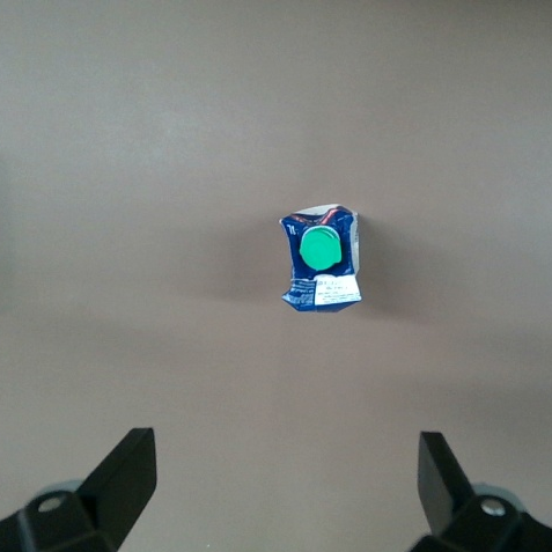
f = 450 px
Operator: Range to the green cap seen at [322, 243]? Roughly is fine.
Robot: 34 centimeters
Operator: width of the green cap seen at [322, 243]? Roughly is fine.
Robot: 3 centimeters
